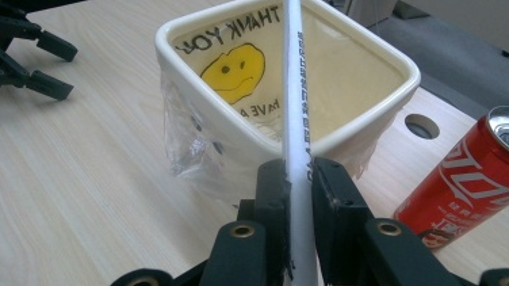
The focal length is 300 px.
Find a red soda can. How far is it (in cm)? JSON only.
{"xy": [502, 160], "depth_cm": 18.9}
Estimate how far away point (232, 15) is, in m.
0.248
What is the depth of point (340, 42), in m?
0.266
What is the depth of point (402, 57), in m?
0.230
